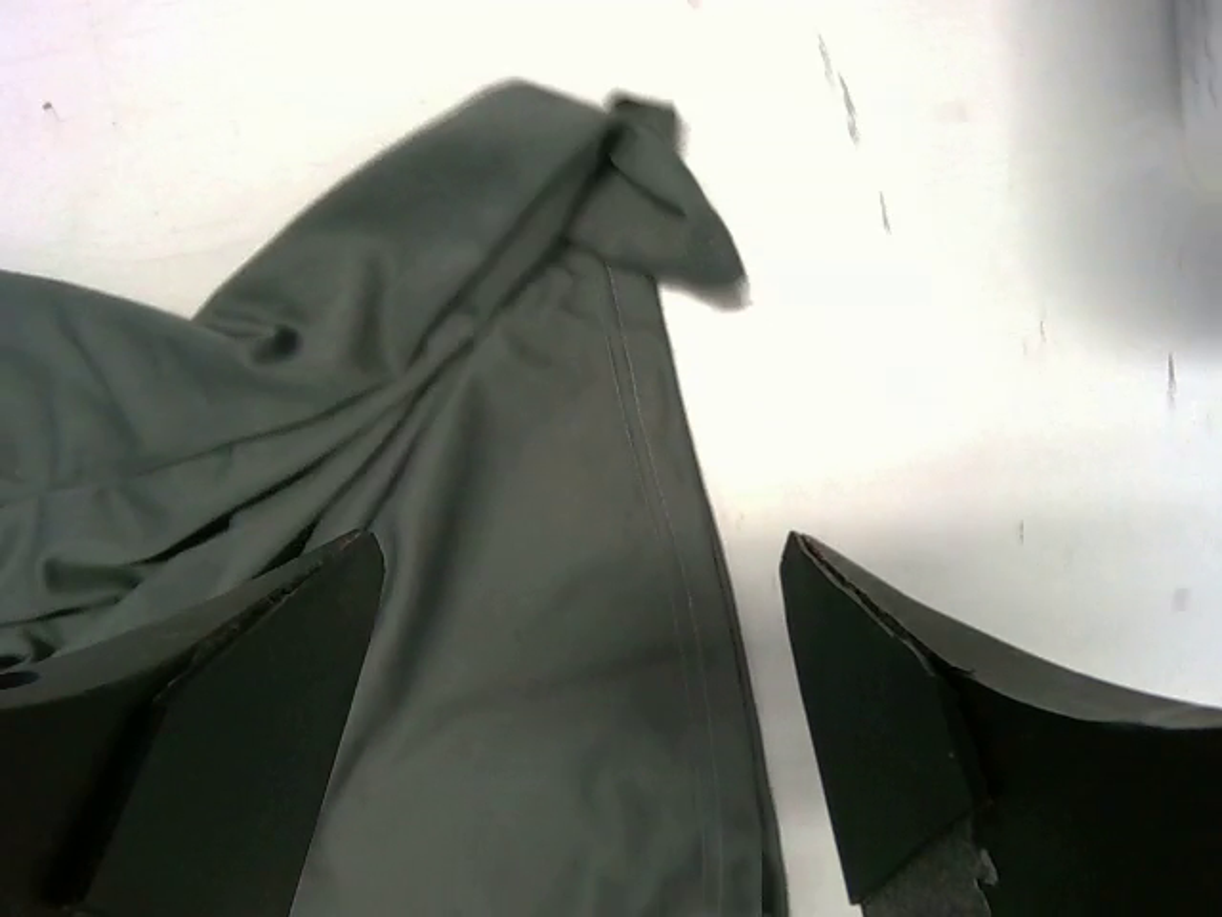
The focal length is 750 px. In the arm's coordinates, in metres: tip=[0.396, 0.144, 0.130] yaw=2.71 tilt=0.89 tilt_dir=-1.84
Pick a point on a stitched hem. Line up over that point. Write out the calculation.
Stitched hem: pixel (655, 476)
Spot straight below the gripper: (659, 513)
Offset right in the picture: about -0.002 m
Offset up in the picture: about 0.013 m
Picture right, in the arm's axes = (cos(yaw), sin(yaw)) = (cos(2.71), sin(2.71)) = (-0.908, 0.418)
Picture up, in the arm's axes = (-sin(yaw), cos(yaw)) = (-0.418, -0.908)
Move = offset right * picture right + offset up * picture up = -0.002 * (-0.908, 0.418) + 0.013 * (-0.418, -0.908) = (-0.004, -0.013) m
New position = tip + move = (0.396, 0.144) + (-0.004, -0.013) = (0.392, 0.131) m
Distance to move = sqrt((-0.004)^2 + (-0.013)^2) = 0.014 m
Lined up to begin with (within 0.02 m)? 0.014 < 0.02, so yes
